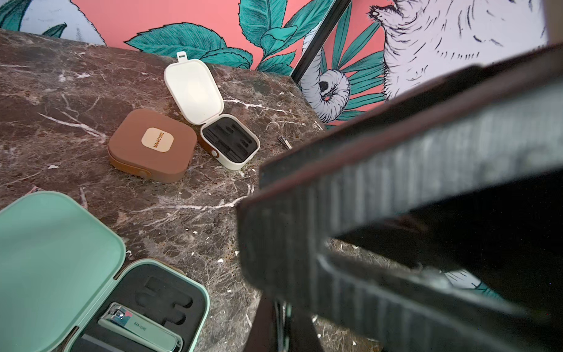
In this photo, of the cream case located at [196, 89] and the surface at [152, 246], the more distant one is the cream case located at [196, 89].
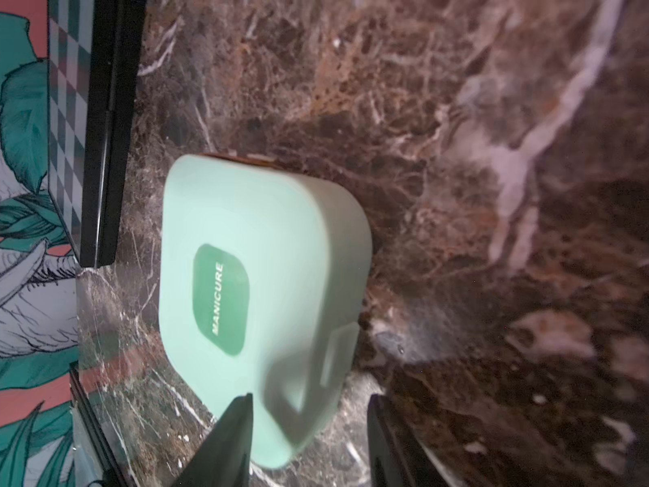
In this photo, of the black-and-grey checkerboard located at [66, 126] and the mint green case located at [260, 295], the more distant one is the black-and-grey checkerboard.
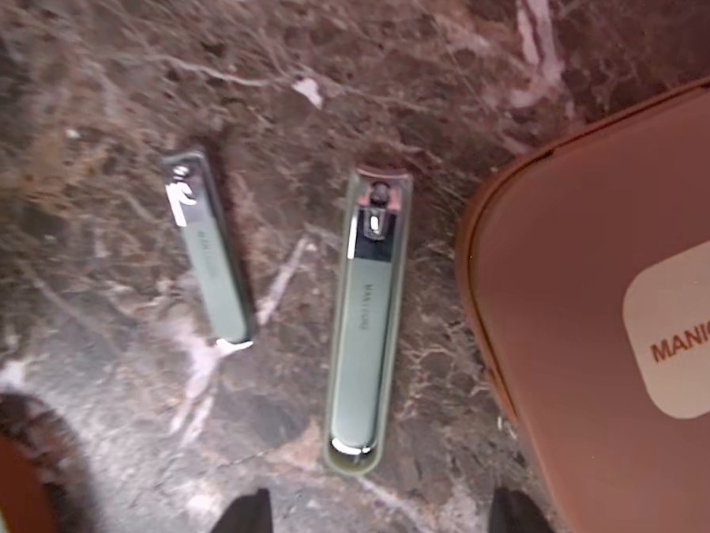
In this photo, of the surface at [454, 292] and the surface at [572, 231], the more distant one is the surface at [454, 292].
